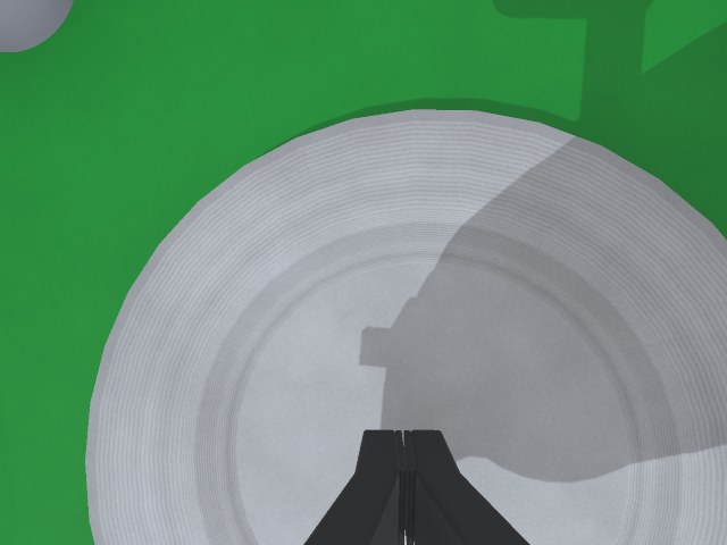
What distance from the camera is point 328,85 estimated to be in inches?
6.71

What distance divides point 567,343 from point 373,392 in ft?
0.205

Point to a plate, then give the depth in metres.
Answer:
(422, 325), 0.158 metres

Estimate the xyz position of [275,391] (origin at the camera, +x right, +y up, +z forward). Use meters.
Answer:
(-0.029, -0.039, 0.163)

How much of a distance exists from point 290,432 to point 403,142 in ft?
0.328

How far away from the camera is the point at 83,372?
0.177 meters

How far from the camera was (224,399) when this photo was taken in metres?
0.163

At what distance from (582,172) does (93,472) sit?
0.583ft

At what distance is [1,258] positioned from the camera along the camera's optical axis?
7.21 inches

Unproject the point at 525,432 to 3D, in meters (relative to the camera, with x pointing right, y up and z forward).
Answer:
(0.050, -0.049, 0.152)

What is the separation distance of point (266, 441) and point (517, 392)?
0.271ft

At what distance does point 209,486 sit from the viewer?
0.528ft

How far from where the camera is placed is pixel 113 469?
0.158 meters

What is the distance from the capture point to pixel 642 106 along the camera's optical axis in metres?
0.157

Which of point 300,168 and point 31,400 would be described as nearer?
point 300,168

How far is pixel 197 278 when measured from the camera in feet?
0.523

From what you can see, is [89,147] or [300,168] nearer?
[300,168]
